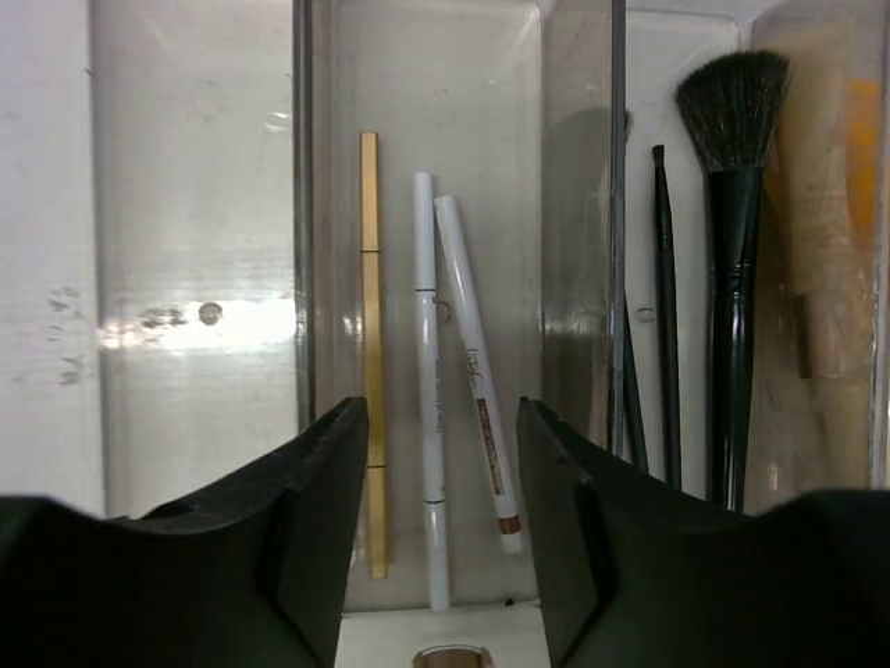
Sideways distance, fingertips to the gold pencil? 24 mm left
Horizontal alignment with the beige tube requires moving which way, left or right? right
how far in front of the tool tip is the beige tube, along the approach ~52 mm
